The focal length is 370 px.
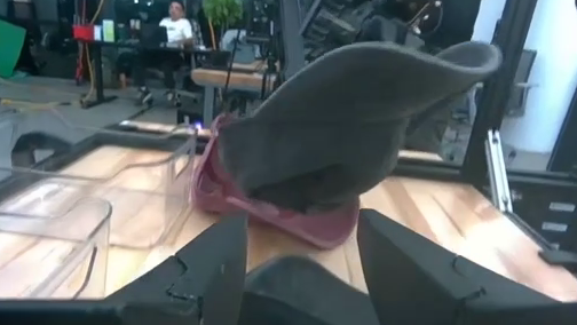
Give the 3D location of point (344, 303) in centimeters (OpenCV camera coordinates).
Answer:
(4.7, 12.1, 31.8)

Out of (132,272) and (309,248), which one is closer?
(132,272)

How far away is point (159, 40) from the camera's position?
391.4 cm

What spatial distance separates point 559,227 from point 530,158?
10.411ft

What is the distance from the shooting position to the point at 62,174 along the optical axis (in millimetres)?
561

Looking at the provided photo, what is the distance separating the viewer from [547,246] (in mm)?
516

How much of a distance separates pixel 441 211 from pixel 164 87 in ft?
13.567

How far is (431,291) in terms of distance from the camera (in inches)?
2.71

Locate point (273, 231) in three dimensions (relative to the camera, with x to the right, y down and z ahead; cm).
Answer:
(-2.0, 8.9, 47.9)

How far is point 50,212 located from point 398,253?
0.503 m

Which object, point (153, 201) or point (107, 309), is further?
point (153, 201)

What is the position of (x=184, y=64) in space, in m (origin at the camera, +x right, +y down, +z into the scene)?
(-1.168, -1.102, 4.119)

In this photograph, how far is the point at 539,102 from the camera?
11.462ft

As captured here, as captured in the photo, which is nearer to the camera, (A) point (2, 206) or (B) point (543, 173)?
(A) point (2, 206)

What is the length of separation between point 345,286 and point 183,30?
4030 mm

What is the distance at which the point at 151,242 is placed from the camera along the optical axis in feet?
1.395

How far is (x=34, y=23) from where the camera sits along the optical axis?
4.359 meters

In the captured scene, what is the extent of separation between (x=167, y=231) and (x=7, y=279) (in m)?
0.165

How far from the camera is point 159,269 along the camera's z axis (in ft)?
0.222

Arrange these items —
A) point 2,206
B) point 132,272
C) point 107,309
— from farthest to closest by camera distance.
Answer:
point 2,206 > point 132,272 > point 107,309

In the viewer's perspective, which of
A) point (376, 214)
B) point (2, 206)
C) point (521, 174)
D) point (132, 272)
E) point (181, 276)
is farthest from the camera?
point (521, 174)

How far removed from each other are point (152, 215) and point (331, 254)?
9.27 inches

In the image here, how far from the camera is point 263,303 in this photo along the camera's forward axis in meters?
0.301
